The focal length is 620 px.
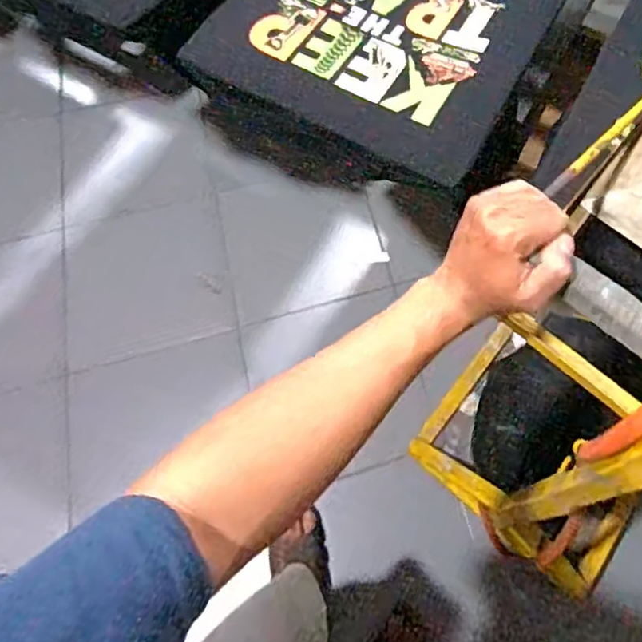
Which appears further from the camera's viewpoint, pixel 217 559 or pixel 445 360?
pixel 445 360

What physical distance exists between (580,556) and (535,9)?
1.062m

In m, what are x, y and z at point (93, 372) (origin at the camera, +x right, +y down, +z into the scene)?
(-0.491, 0.089, 1.563)

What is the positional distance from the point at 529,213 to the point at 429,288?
0.100 metres

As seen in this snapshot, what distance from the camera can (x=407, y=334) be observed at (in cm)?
47.1

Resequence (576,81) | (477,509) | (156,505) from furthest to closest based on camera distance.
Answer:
(477,509)
(576,81)
(156,505)

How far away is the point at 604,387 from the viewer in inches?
21.63

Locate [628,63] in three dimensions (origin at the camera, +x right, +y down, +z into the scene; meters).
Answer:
(0.414, -0.340, 0.726)

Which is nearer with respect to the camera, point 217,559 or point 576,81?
point 217,559

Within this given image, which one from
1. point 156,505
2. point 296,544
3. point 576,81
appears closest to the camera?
point 156,505

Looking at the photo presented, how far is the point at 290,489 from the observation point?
430mm

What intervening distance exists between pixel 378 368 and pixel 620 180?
353 mm

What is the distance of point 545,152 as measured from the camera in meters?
0.705

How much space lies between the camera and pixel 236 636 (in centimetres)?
79.2

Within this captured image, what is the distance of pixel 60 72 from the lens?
6.111ft

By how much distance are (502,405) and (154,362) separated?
871 mm

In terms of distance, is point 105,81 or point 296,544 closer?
point 296,544

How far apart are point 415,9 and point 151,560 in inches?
27.92

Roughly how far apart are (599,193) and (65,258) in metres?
1.509

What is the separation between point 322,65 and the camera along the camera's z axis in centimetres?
75.5

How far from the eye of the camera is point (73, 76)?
1.878m

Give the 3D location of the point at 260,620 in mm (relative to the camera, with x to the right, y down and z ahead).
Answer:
(-54, 320, 820)

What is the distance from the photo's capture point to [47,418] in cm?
155.9
